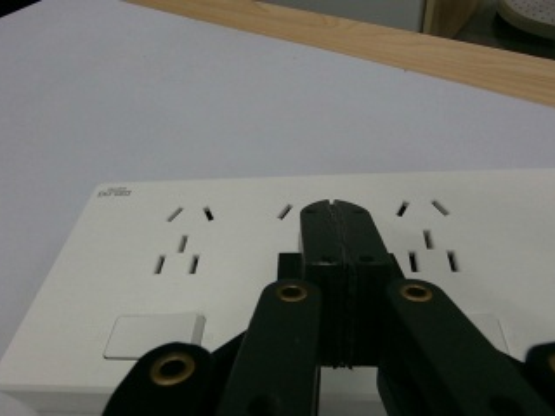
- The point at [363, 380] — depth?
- ~85 mm
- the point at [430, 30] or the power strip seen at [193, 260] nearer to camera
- the power strip seen at [193, 260]
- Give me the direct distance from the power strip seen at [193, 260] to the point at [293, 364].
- ~89 mm
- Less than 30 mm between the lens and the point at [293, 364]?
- no
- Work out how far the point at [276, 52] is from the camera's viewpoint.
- ~282 mm
